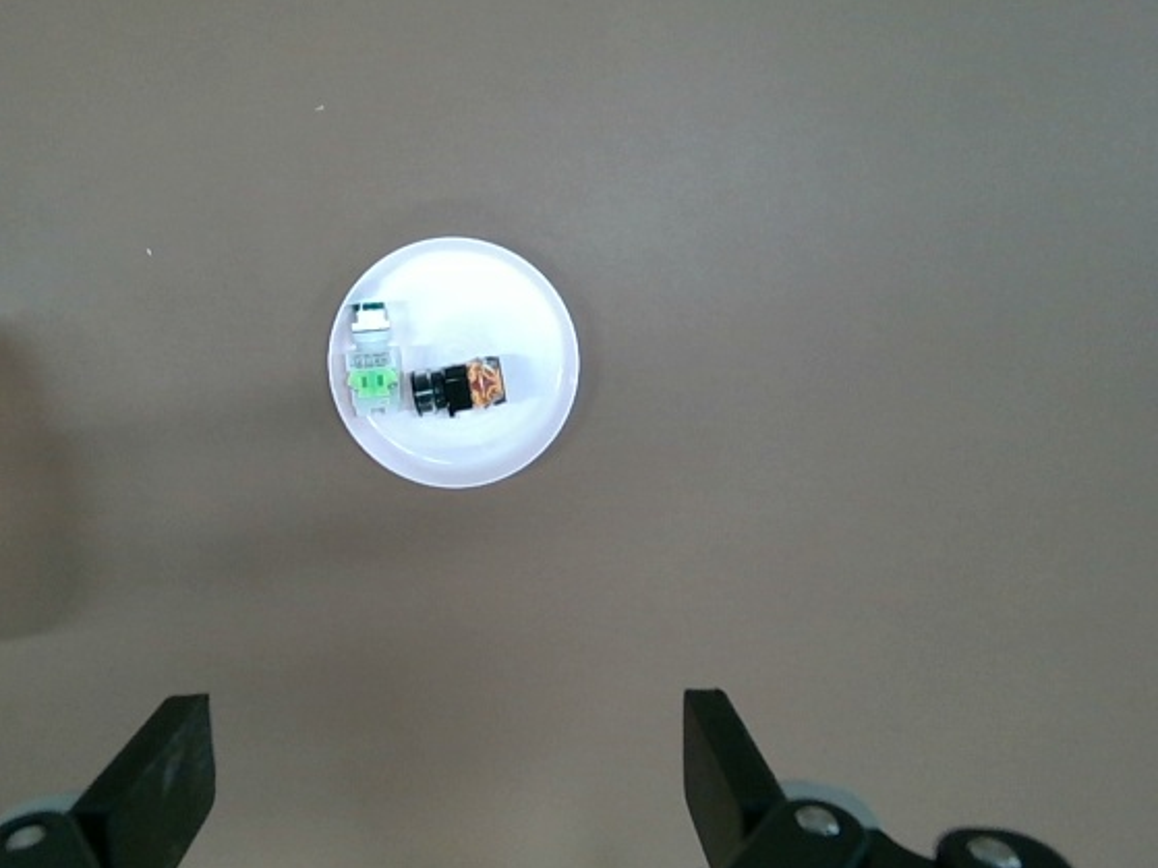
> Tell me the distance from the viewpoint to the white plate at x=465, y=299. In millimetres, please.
595 millimetres.
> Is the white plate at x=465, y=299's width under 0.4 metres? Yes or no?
Yes.
